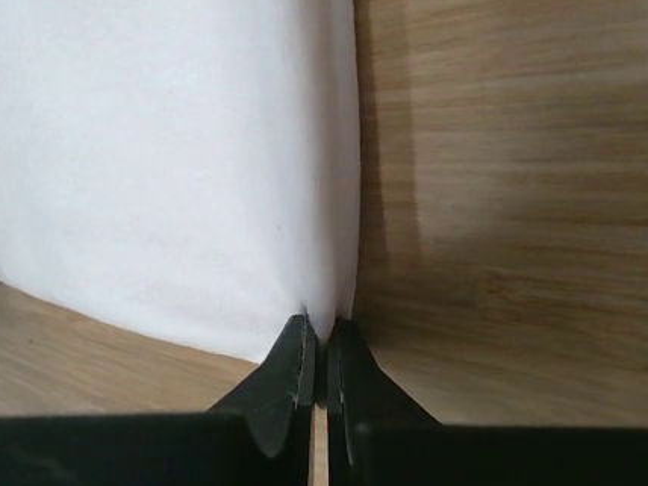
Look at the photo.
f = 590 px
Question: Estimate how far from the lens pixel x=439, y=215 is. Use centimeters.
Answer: 12.4

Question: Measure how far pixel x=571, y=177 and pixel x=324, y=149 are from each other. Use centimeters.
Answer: 5.1

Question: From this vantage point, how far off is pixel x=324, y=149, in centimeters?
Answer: 12.9

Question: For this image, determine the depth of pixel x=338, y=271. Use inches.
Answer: 5.5

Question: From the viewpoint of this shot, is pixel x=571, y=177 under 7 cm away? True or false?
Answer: false

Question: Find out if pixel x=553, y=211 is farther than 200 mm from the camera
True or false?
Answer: false

